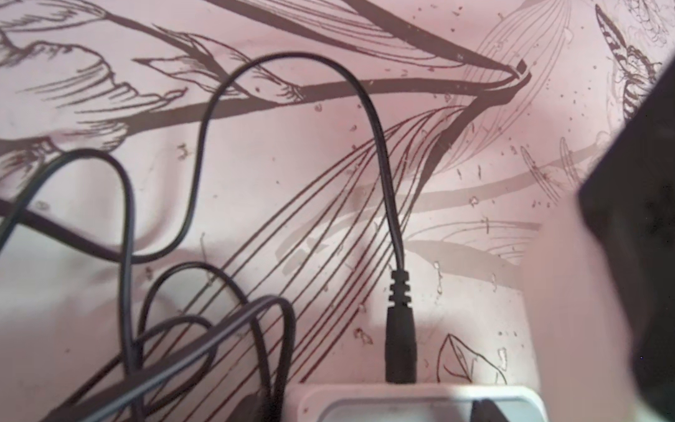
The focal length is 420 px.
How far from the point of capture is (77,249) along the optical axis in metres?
0.099

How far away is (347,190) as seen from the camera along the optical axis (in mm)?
131

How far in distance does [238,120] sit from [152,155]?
25 millimetres

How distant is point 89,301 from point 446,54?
146 mm

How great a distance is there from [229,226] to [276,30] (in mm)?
64

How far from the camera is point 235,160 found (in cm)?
11.9

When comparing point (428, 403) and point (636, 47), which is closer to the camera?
point (428, 403)

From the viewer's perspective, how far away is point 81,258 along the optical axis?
99mm

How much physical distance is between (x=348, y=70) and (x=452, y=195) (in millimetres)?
56

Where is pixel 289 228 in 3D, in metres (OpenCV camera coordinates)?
(-0.013, 0.004, 0.120)

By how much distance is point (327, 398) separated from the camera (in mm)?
91

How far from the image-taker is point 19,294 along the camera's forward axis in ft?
0.305

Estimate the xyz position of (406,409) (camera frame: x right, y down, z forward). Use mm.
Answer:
(16, 41, 95)

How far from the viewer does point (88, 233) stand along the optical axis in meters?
0.101

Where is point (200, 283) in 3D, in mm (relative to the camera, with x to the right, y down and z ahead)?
(-33, 16, 107)

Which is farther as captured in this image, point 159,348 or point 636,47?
point 636,47

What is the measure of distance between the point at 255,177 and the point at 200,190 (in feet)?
0.049

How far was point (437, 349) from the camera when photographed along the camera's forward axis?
128 millimetres

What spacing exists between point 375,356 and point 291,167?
0.056 m

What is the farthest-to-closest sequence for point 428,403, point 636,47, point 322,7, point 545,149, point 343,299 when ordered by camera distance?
point 636,47 → point 545,149 → point 322,7 → point 343,299 → point 428,403

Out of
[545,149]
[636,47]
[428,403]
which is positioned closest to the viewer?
[428,403]

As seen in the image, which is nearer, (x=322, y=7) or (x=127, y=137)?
(x=127, y=137)

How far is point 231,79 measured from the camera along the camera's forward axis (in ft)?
0.412
